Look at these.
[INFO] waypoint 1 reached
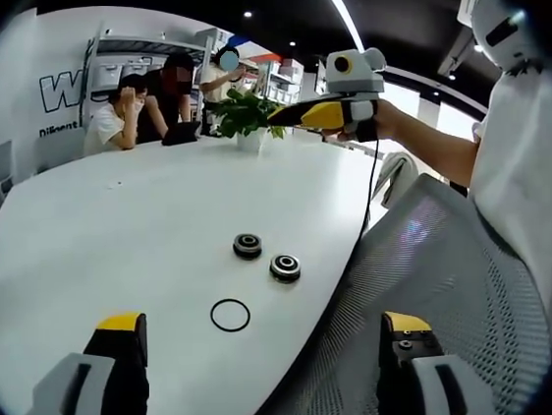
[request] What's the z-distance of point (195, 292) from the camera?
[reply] approx. 0.219 m
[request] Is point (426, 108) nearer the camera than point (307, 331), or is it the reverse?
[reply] point (307, 331)
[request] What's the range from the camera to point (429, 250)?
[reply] approx. 0.193 m
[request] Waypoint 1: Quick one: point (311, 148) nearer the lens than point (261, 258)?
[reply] no
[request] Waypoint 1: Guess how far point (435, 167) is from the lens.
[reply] approx. 0.278 m
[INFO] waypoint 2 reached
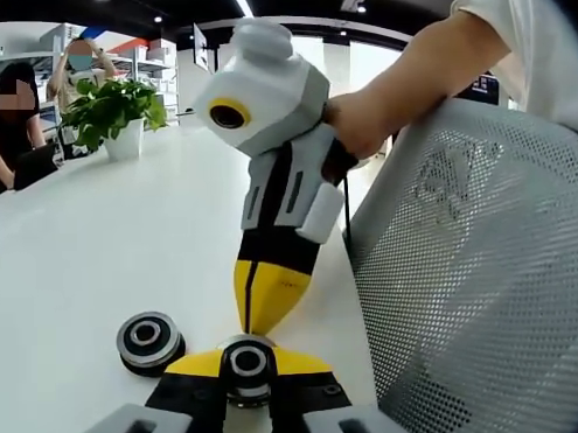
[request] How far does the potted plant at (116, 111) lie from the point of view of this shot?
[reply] approx. 0.563 m
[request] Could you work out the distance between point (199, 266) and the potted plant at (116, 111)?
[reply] approx. 0.671 m
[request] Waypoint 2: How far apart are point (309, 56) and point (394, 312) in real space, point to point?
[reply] approx. 5.957 m
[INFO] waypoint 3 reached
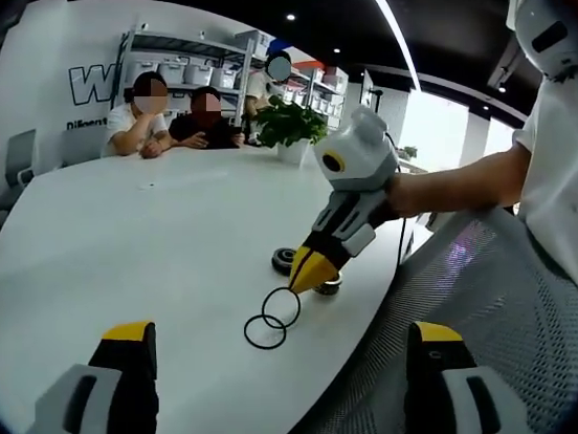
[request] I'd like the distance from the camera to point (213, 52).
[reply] approx. 2.160 m
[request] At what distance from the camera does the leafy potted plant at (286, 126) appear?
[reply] approx. 0.903 m
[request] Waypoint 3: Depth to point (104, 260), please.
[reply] approx. 0.232 m
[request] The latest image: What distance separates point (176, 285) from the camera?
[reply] approx. 0.235 m
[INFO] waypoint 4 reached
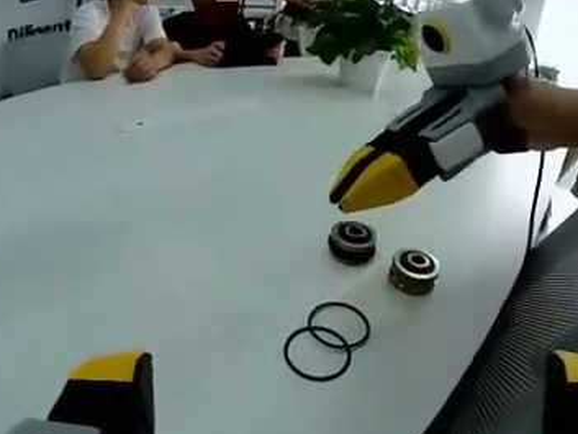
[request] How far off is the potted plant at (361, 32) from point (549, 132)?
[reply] approx. 0.753 m
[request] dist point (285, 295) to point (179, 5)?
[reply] approx. 2.739 m
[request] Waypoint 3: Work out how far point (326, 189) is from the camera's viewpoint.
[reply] approx. 0.712 m
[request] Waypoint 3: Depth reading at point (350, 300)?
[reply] approx. 0.264 m
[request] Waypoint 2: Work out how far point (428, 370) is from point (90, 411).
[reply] approx. 0.207 m
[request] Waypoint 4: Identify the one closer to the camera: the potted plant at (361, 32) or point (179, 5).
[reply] the potted plant at (361, 32)
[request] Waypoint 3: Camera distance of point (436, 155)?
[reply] approx. 4.416 m
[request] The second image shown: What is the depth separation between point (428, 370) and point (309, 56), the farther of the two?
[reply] approx. 4.671 m
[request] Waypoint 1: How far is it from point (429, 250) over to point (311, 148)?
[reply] approx. 1.307 m
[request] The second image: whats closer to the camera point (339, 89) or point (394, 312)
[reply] point (394, 312)
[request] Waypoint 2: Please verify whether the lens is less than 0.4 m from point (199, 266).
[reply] yes
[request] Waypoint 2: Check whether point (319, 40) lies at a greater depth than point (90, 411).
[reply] yes
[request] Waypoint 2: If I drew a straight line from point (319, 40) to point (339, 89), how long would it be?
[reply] approx. 1.306 m
